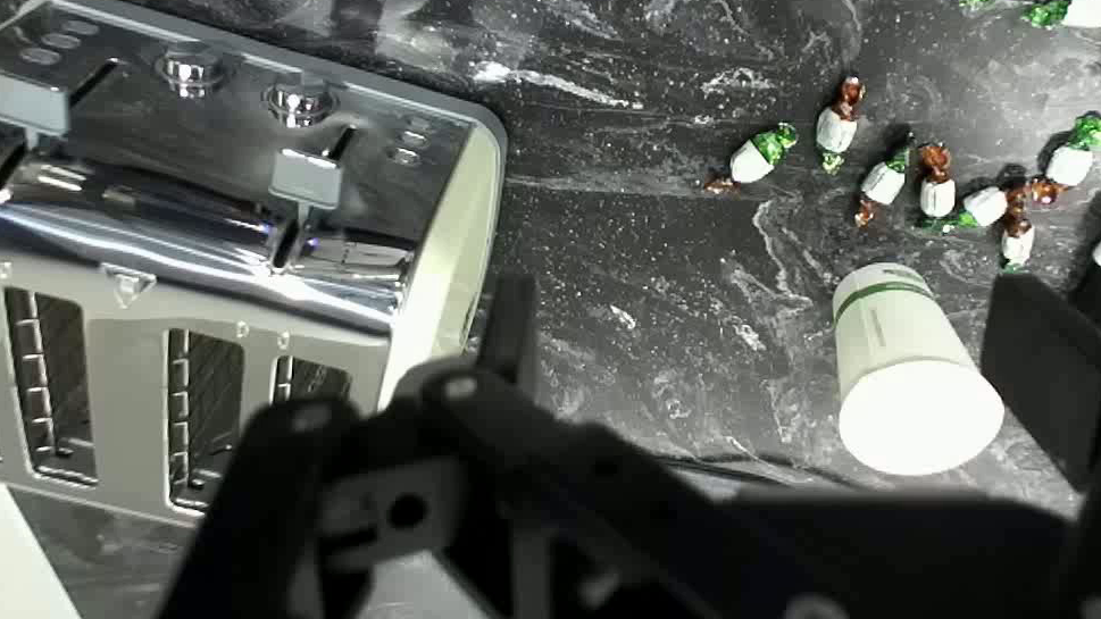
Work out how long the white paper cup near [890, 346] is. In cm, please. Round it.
12 cm
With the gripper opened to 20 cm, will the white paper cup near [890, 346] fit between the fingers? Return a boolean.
true
